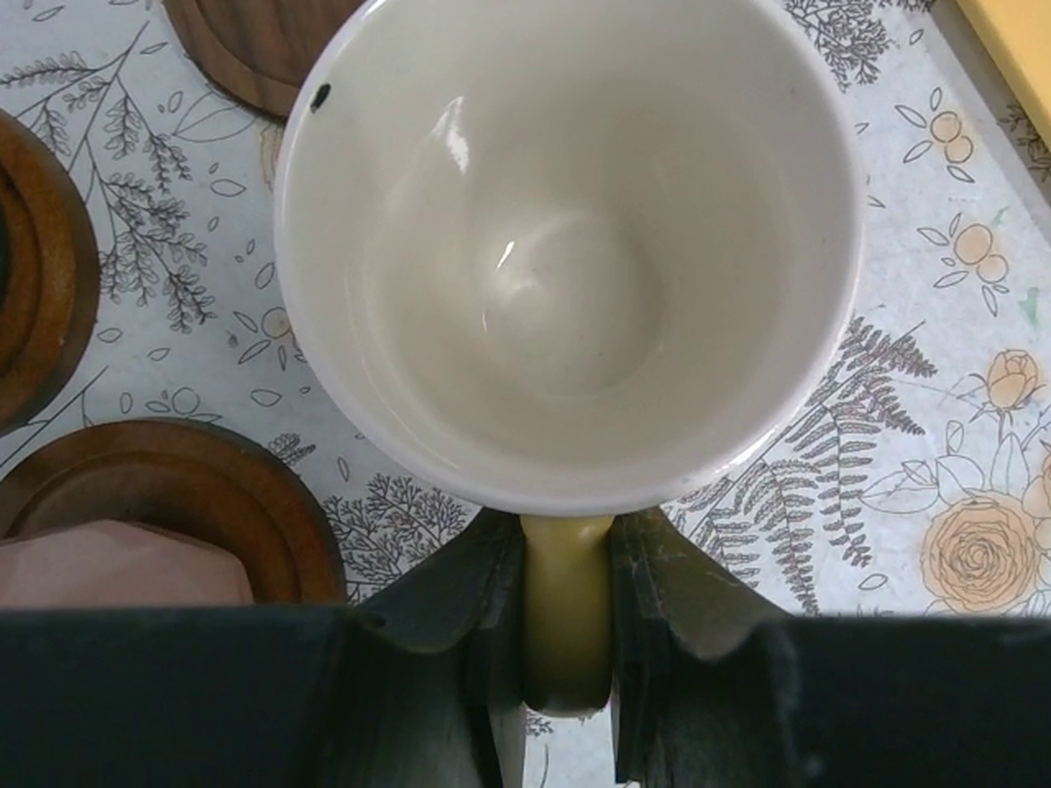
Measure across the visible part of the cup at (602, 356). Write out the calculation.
True size ≈ 7.0 cm
Edge pixels: (306, 356), (830, 356)
Apparent size = 830 - 306 = 524 px
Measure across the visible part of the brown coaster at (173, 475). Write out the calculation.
True size ≈ 9.2 cm
Edge pixels: (14, 471), (332, 532)
Apparent size = √((332 - 14)² + (532 - 471)²) = 324 px
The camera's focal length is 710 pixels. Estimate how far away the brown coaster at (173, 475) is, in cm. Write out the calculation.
Distance = focal length × true size / apparent size = 710 × 9.2 / 324 = 20.2 cm
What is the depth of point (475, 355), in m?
0.129
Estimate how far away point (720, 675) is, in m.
0.051
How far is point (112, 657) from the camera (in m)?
0.032
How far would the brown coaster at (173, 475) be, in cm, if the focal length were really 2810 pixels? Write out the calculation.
Distance = focal length × true size / apparent size = 2810 × 9.2 / 324 = 79.8 cm
